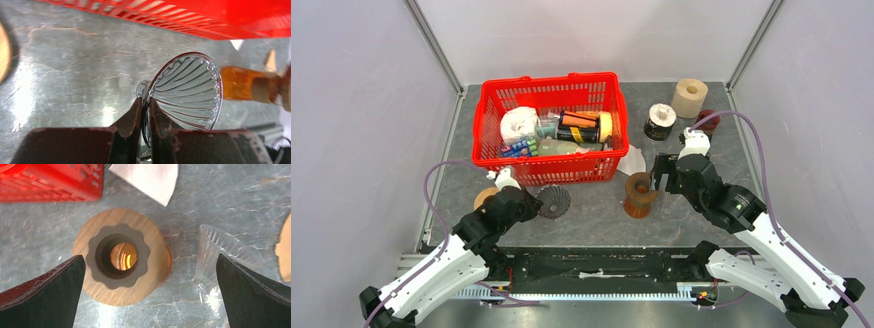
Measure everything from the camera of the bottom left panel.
Measured from the camera, the wooden collar seen at <122, 257> is 10.4 inches away.
Measured from the camera, the spot at <226, 235> is 14.0 inches away.
The range from the camera to the spot at <43, 259> is 16.2 inches.
The distance separating the spot at <226, 235> and the wooden collar seen at <122, 257> is roughly 7.1 inches.
The estimated depth of the spot at <156, 267> from the camera is 9.2 inches.
From the lens, the spot at <88, 253> is about 9.7 inches away.
